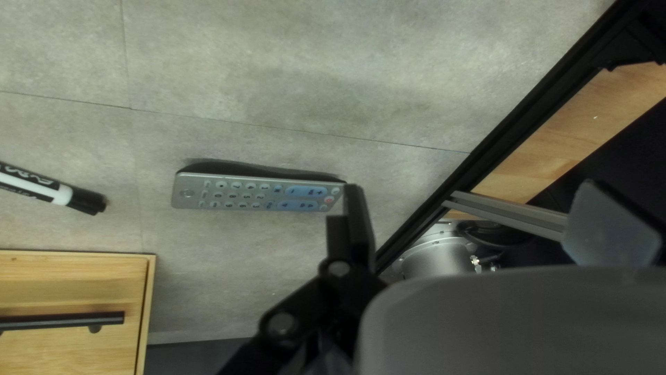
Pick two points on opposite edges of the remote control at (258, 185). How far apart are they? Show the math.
Actual size ≈ 3.9 cm
Endpoints: (258, 210), (259, 167)
Size in pixels = √((259 − 258)² + (210 − 167)²) = 43 px
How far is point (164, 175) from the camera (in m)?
0.32
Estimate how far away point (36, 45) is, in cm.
21.4
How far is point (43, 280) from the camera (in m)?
0.37
